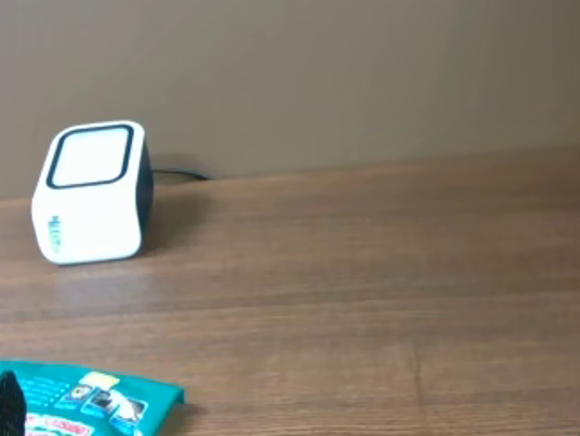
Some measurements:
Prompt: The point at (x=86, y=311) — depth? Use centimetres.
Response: Around 44.6 centimetres.

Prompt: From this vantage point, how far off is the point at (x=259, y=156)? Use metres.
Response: About 0.631 metres.

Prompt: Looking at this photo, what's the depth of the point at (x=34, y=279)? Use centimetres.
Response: About 49.5 centimetres.

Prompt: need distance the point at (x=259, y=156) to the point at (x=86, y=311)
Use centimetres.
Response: The distance is about 26.1 centimetres.

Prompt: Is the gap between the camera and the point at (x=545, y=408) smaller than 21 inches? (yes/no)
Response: Yes.

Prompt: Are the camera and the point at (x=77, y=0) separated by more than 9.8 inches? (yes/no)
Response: Yes.

